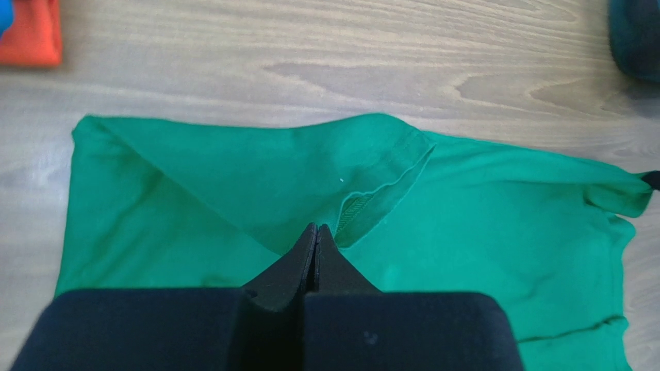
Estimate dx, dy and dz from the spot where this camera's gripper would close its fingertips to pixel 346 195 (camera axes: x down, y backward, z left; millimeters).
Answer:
(-14, -128, -18)

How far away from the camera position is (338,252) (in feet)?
0.350

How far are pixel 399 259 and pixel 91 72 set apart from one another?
276 mm

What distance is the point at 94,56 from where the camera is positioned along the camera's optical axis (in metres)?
0.213

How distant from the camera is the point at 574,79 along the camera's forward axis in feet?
1.328

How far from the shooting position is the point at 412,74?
0.310 meters

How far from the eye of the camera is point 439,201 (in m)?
0.325

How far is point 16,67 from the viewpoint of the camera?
0.198 meters

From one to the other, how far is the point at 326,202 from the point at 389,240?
0.075m

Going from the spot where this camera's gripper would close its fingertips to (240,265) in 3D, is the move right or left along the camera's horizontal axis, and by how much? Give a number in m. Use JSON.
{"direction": "left", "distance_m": 0.063}

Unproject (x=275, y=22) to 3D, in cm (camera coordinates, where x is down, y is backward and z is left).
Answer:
(-13.1, -25.9, 4.4)

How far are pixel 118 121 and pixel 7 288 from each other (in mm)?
119

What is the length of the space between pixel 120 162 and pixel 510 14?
39.9 centimetres

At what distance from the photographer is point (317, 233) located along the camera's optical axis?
13.0cm

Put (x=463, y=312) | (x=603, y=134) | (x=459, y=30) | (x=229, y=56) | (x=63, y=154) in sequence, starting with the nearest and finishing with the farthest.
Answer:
(x=463, y=312), (x=63, y=154), (x=229, y=56), (x=459, y=30), (x=603, y=134)

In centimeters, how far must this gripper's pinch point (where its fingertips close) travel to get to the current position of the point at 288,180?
12.1

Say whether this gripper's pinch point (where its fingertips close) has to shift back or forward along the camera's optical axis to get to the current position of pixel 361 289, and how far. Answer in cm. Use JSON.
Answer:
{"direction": "back", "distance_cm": 7.0}

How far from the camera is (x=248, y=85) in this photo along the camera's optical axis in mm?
252

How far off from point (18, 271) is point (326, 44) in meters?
0.262

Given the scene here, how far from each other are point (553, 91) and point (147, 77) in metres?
0.421

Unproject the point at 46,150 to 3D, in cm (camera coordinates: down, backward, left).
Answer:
(-2.5, -20.4, 17.6)

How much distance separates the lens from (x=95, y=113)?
21.4 centimetres

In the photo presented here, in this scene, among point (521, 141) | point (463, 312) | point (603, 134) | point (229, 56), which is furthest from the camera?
point (603, 134)

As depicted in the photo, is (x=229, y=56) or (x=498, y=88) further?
(x=498, y=88)

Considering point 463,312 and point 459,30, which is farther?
point 459,30

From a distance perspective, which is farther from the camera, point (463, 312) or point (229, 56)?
point (229, 56)

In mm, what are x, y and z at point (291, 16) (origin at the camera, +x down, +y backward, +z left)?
(-138, -264, 32)
